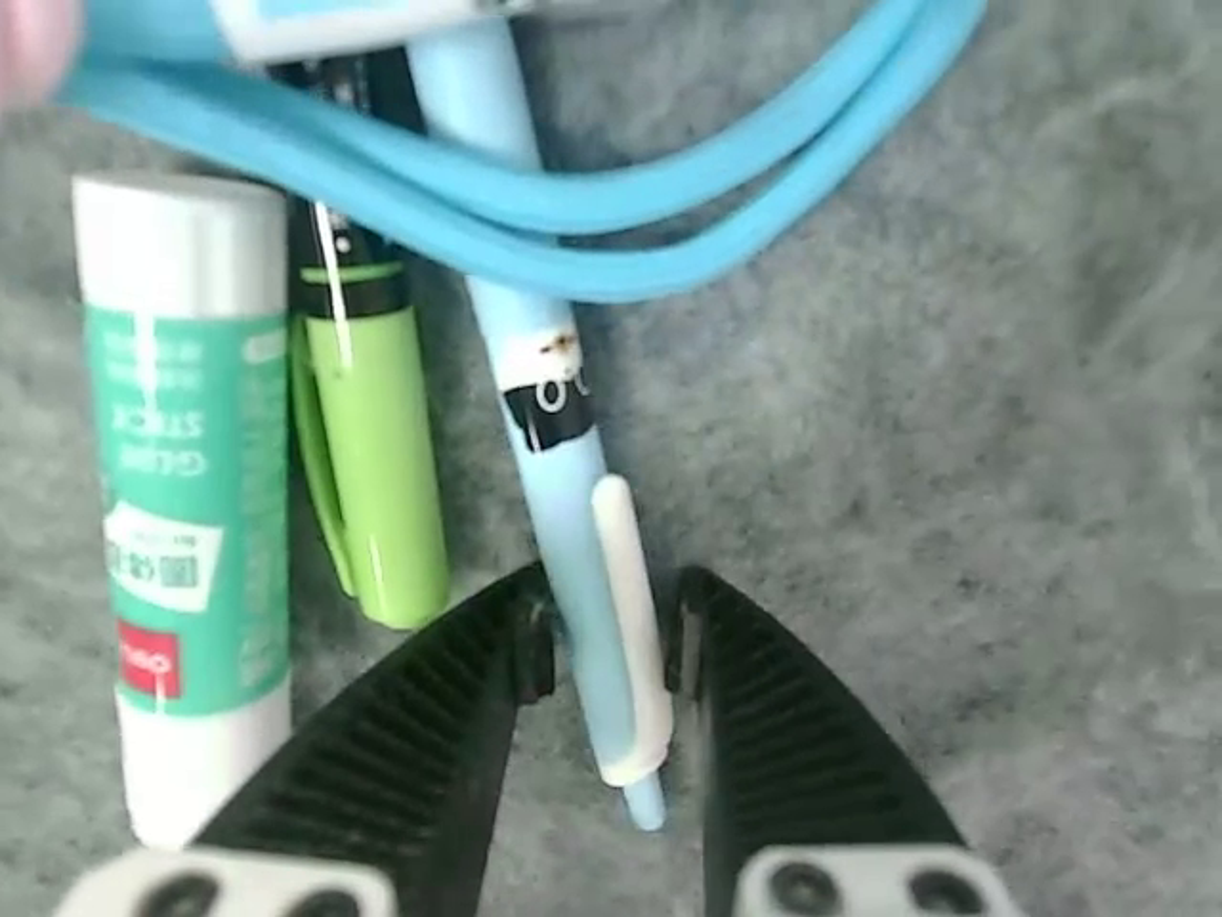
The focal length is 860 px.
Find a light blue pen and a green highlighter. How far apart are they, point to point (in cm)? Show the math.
Light blue pen: pixel (464, 65), depth ≈ 9.0 cm
Green highlighter: pixel (358, 373), depth ≈ 9.9 cm
Difference in the image plane ≈ 3.4 cm
Depth difference = 9.9 - 9.0 = 0.9 cm
Straight-line distance = sqrt(difference in the image plane^2 + depth difference^2) = sqrt(3.4^2 + 0.9^2) = 3.5 cm
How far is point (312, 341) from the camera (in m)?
0.100
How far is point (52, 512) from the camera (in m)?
0.114
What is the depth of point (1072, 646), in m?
0.129
